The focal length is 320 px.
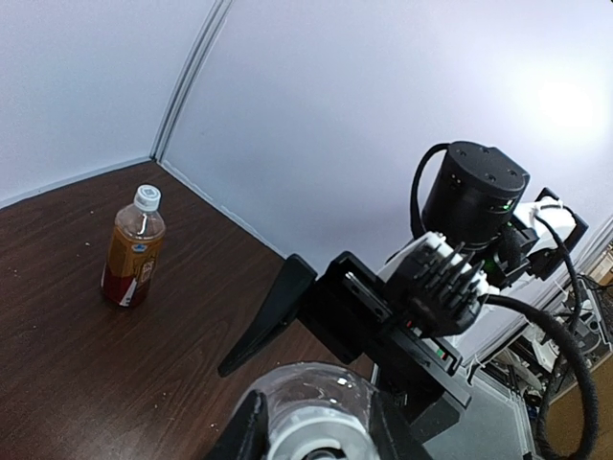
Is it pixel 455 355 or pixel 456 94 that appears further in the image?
pixel 456 94

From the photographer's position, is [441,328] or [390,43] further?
[390,43]

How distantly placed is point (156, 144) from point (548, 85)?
36.88 inches

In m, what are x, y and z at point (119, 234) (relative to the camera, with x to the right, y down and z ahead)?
(-0.239, -0.007, 0.344)

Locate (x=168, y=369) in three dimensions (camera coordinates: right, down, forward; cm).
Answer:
(-19.7, 17.3, 37.8)

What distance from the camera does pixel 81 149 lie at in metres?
0.523

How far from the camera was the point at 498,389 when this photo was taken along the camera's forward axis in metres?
0.758

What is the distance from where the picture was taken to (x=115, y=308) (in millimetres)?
398

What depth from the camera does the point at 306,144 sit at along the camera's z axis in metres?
0.679

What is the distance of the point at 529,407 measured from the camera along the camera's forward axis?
209.7 centimetres

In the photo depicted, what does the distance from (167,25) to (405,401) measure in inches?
28.87

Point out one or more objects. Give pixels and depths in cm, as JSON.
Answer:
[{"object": "bench", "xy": [57, 364], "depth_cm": 28.5}]

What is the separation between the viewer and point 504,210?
17.4 cm

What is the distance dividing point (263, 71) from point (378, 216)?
41.2 centimetres

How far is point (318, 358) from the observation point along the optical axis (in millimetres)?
544

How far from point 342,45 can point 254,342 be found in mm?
624

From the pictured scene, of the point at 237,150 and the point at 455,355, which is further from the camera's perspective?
the point at 237,150

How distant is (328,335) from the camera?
0.211 metres
